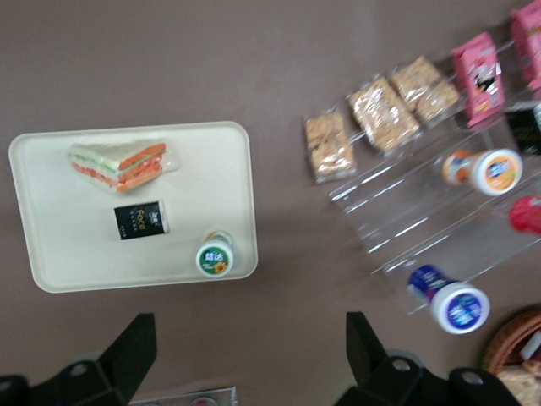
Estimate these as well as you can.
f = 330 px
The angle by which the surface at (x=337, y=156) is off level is 15°.
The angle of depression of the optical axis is 80°.
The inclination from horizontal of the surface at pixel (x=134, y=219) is 1°.
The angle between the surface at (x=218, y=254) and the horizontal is 4°.
